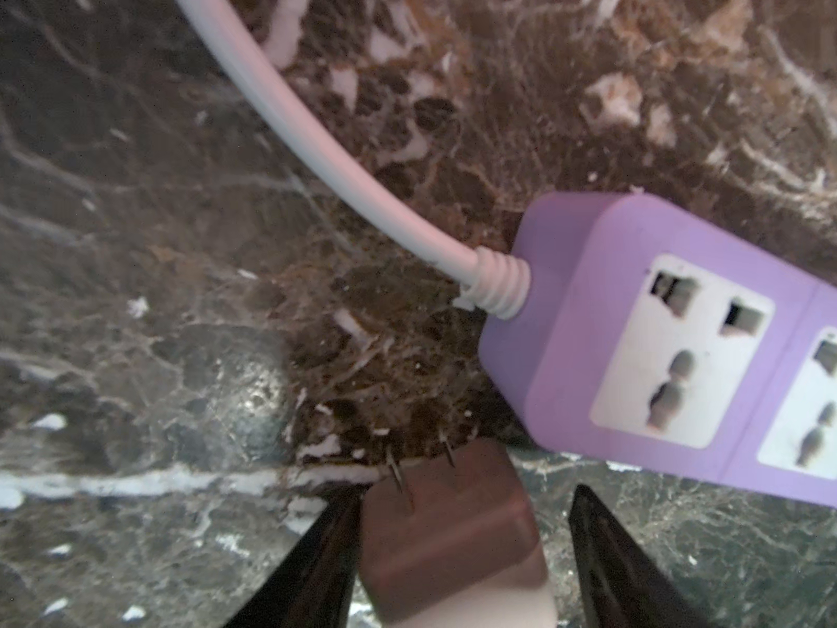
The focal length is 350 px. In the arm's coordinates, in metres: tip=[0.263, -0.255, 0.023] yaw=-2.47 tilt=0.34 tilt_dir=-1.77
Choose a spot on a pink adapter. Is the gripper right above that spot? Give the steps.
Pink adapter: pixel (449, 544)
Spot straight below the gripper: (463, 503)
Error right in the image ≈ -0.008 m
Error up in the image ≈ 0.006 m (measured in the arm's xy plane; from this camera angle, the point appears below the landing spot)
Image right, in the arm's axes = (cos(yaw), sin(yaw)) = (cos(-2.47), sin(-2.47)) = (-0.783, -0.622)
Image up, in the arm's axes = (-sin(yaw), cos(yaw)) = (0.622, -0.783)
Move = error right × image right + error up × image up = -0.008 × (-0.783, -0.622) + 0.006 × (0.622, -0.783) = (0.010, 0.000) m
Target = tip + move = (0.263, -0.255) + (0.010, 0.000) = (0.273, -0.255) m
Length of the move = √(0.010² + 0.000²) = 0.010 m
Lined up (within 0.02 m)? 0.010 < 0.02, so yes
